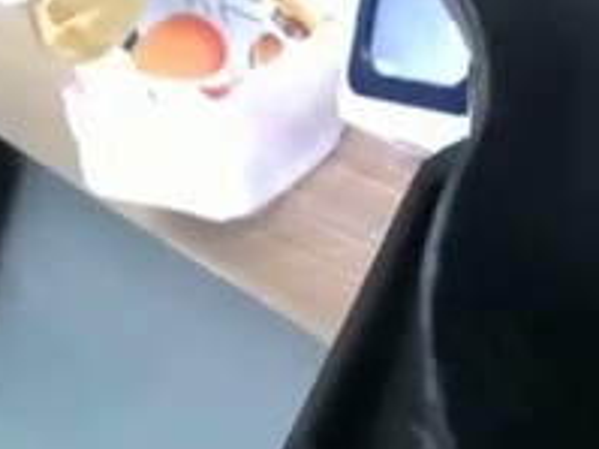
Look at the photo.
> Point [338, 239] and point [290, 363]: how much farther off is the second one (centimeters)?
111.6
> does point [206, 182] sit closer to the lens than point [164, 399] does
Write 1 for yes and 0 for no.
1
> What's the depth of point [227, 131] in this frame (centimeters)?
50.3
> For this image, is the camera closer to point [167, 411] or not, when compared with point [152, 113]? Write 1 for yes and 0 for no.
0
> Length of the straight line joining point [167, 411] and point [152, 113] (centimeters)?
136.4
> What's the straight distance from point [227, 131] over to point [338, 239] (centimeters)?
7.6
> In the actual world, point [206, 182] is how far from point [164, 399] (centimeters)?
136.9
